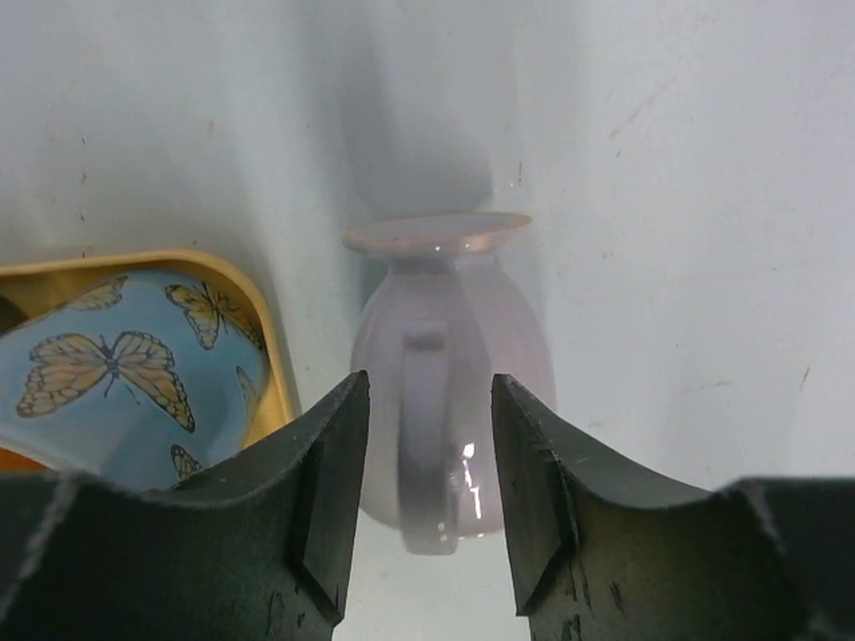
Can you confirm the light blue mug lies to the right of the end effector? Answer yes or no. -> No.
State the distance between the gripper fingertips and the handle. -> 2.5 centimetres.
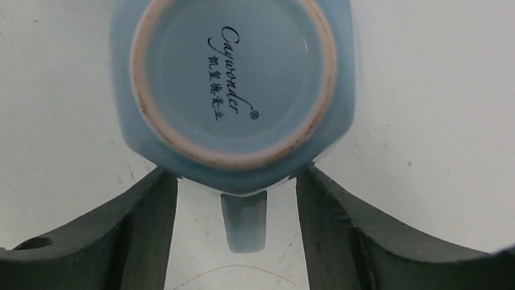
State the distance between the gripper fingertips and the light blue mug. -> 6.9 centimetres.
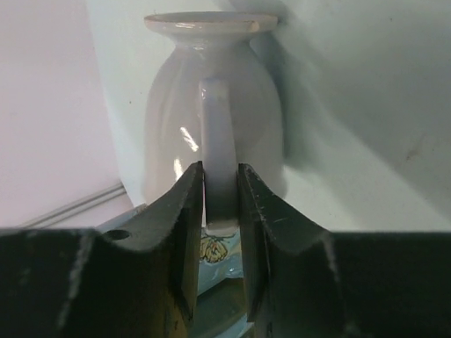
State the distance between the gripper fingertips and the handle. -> 2.1 centimetres.
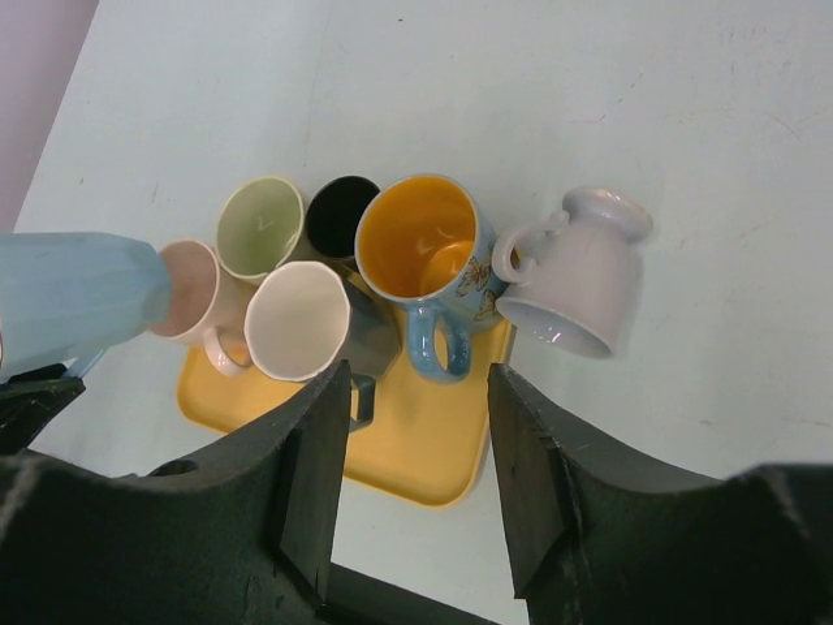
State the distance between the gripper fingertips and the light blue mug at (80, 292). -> 26.2 centimetres.
